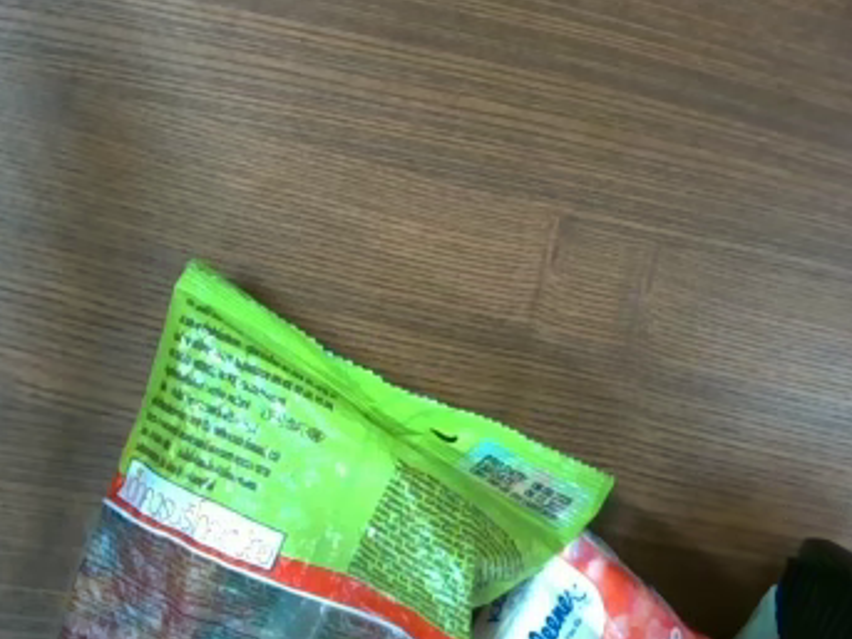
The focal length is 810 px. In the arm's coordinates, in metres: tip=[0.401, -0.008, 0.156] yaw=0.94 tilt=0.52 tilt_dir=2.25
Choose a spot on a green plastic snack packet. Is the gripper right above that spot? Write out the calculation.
Green plastic snack packet: pixel (334, 510)
Spot straight below the gripper: (308, 441)
Gap right in the picture ≈ 0.007 m
Gap up in the picture ≈ -0.020 m
Picture right, in the arm's axes = (cos(yaw), sin(yaw)) = (cos(0.94), sin(0.94)) = (0.590, 0.808)
Picture up, in the arm's axes = (-sin(yaw), cos(yaw)) = (-0.808, 0.590)
Move = gap right * picture right + gap up * picture up = 0.007 * (0.590, 0.808) + (-0.020) * (-0.808, 0.590) = (0.020, -0.006) m
New position = tip + move = (0.401, -0.008) + (0.020, -0.006) = (0.421, -0.014) m
Distance to move = sqrt(0.020^2 + (-0.006)^2) = 0.021 m
Lined up (within 0.02 m)? 0.021 >= 0.02, so no
